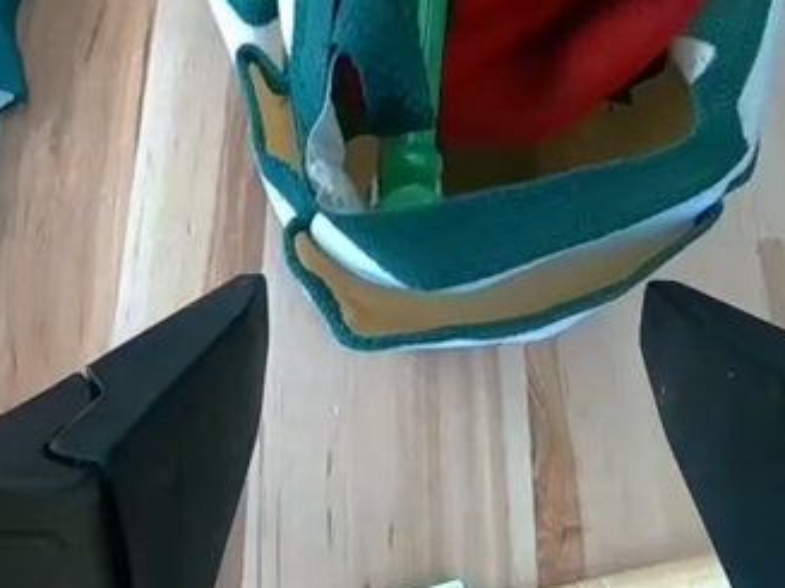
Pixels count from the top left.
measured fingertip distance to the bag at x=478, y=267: 2.6cm.
